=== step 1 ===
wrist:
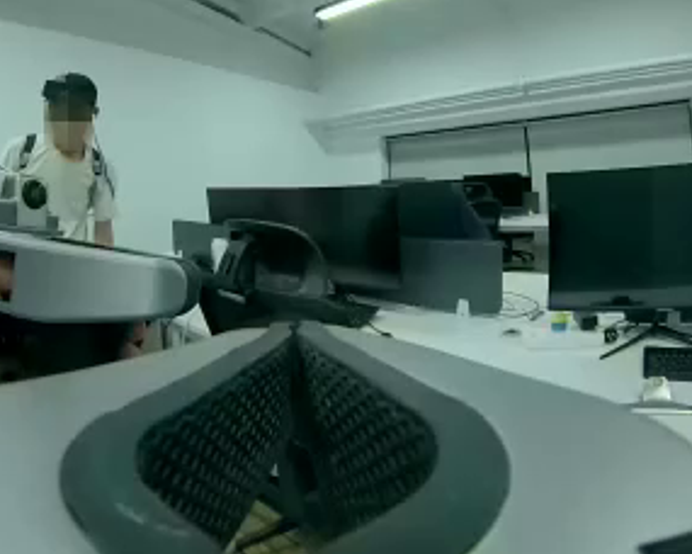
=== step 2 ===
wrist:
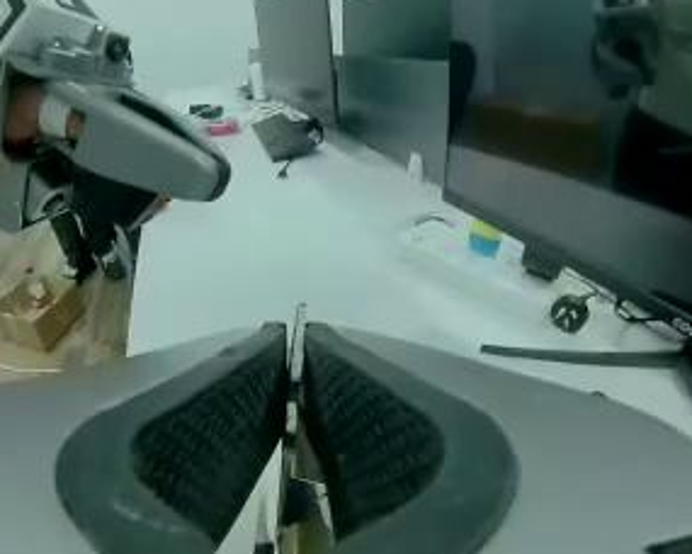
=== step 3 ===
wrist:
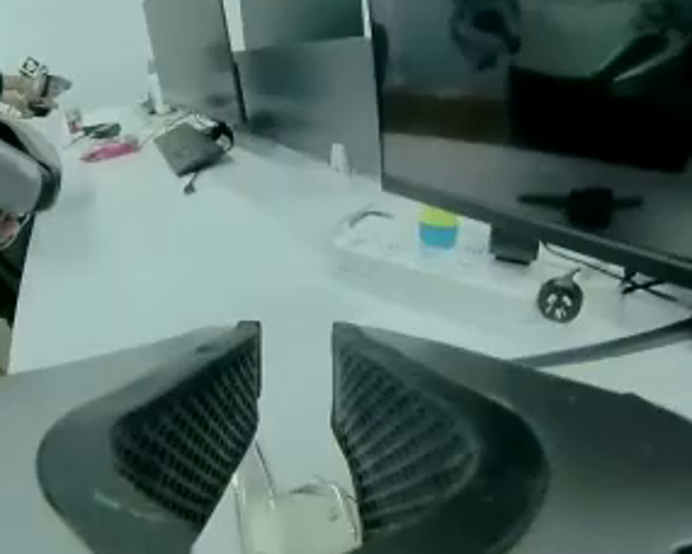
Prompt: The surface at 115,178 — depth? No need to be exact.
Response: 0.8 meters.

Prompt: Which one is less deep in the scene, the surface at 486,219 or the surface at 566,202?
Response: The surface at 566,202.

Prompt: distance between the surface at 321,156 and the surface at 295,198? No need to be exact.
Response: 0.2 meters.

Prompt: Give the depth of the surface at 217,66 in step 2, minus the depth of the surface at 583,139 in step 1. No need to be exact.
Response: -1.0 meters.

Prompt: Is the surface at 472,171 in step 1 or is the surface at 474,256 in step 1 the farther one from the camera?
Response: The surface at 472,171 in step 1.

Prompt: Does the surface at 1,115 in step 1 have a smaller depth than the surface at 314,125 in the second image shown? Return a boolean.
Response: False

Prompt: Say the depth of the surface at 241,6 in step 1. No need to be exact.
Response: 3.3 meters.

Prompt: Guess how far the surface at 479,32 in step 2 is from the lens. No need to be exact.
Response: 0.3 meters.

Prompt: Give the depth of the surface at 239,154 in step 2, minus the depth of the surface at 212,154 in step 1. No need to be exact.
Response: -2.4 meters.

